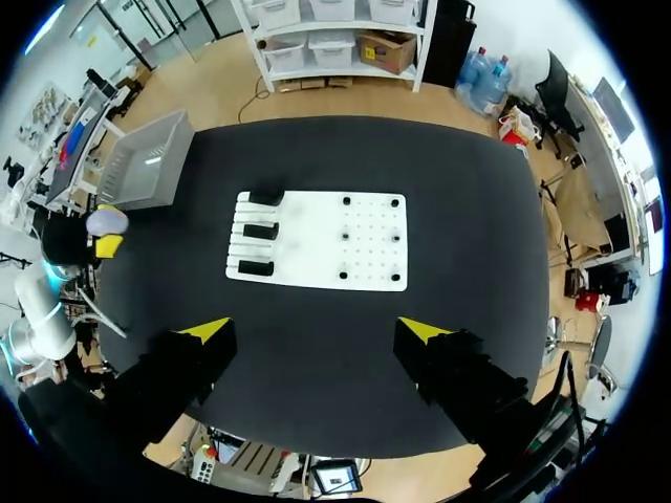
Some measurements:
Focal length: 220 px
the spot at pixel 189,208 depth estimate: 405 millimeters.
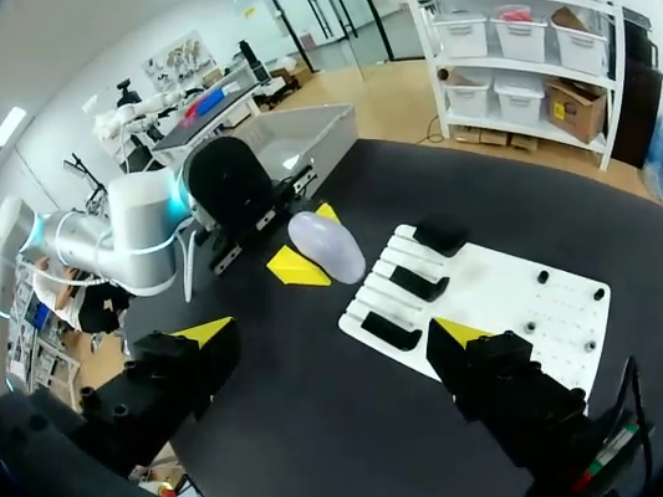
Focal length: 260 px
the spot at pixel 367,230 depth estimate: 369 millimeters.
